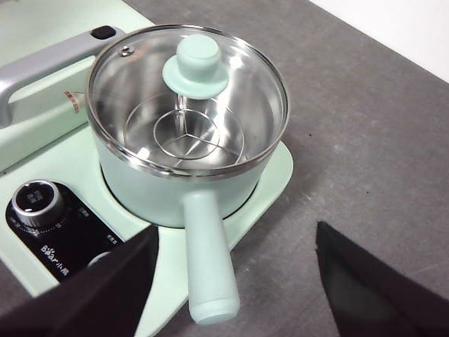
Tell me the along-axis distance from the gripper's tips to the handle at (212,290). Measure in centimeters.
6.1 cm
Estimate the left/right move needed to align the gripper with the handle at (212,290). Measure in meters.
left by 0.016 m
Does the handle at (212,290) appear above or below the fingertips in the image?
below
